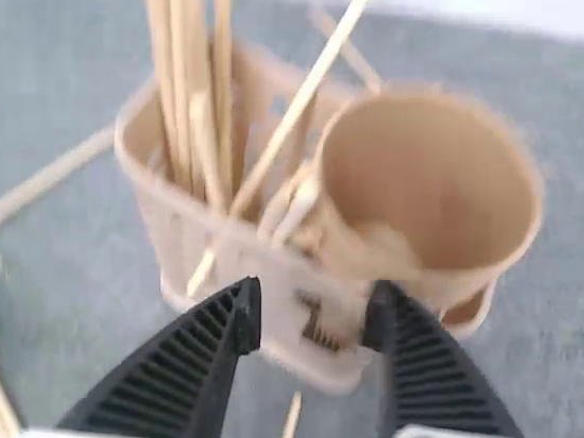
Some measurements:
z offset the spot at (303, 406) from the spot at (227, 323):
179 mm
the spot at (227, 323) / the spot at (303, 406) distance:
201 mm
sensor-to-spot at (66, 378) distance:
285 mm
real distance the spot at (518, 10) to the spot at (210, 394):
495 mm
